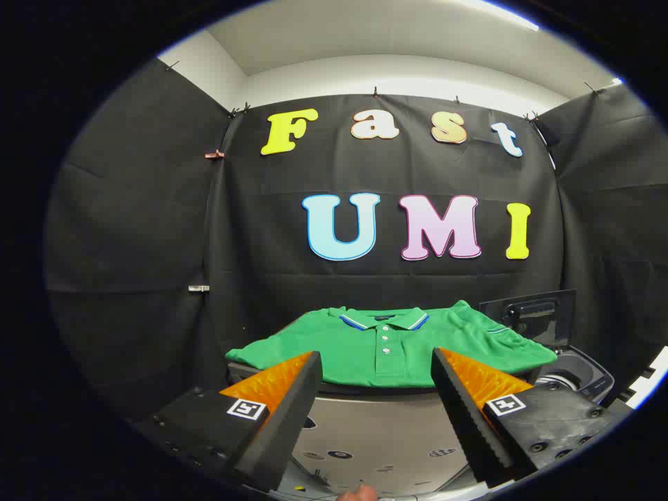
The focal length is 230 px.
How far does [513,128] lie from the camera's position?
0.88 m

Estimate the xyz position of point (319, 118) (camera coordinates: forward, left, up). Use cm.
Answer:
(99.3, 10.9, 77.7)

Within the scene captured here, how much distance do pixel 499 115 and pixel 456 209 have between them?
91.1 centimetres

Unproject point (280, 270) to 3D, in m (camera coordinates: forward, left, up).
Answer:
(0.978, 0.235, -0.096)

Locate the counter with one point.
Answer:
(378, 424)

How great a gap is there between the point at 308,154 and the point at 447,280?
2.963 feet

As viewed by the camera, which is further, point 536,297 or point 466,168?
point 466,168

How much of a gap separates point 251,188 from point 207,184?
26.9cm

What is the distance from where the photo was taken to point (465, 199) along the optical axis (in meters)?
0.89

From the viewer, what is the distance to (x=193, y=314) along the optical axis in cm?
89.0

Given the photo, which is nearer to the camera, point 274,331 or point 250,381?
point 250,381

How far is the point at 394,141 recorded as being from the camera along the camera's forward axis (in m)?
0.95

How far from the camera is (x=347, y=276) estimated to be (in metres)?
0.94

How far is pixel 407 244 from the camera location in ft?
3.01

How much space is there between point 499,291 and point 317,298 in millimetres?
830

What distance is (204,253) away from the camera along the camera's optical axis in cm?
99.8

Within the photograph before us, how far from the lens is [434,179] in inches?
36.25

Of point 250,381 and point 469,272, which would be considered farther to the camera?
point 469,272
